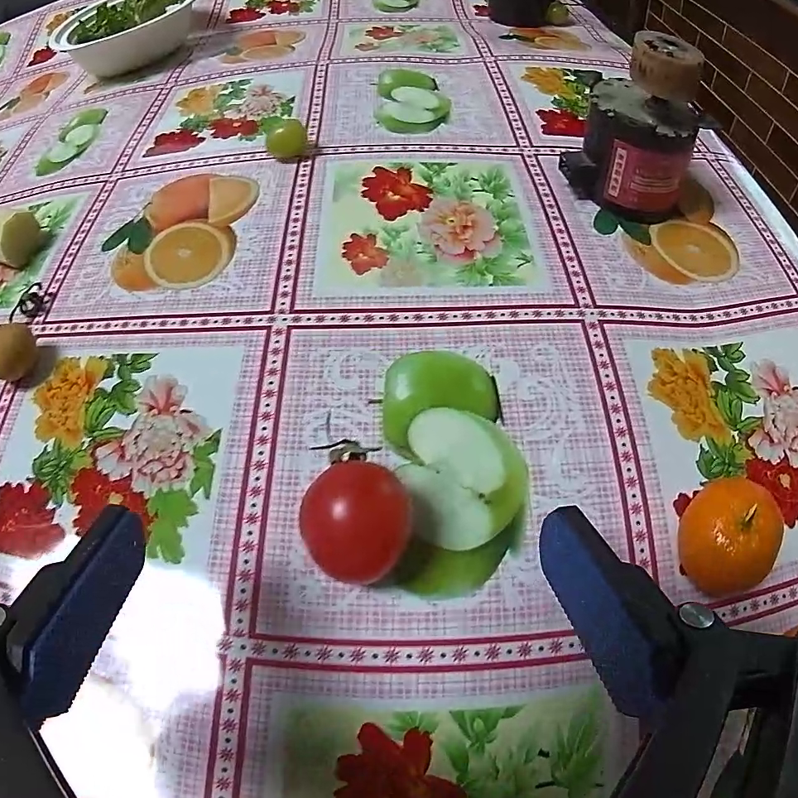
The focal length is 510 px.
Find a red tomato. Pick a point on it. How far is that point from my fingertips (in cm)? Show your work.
Where the fingertips would meet: pixel (346, 507), depth ≈ 12.9 cm
Red tomato: pixel (353, 507), depth ≈ 12.5 cm
Forward = object depth - fingertip depth = 12.5 - 12.9 = -0.4 cm
Right of the fingertips ≈ 0.2 cm
Down from the fingertips ≈ -0.1 cm
Straight-line distance = sqrt(forward^2 + right^2 + down^2) = sqrt((-0.4)^2 + 0.2^2 + (-0.1)^2) = 0.5 cm
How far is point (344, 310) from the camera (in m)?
0.199
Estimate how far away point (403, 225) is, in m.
0.225
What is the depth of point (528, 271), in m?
0.203
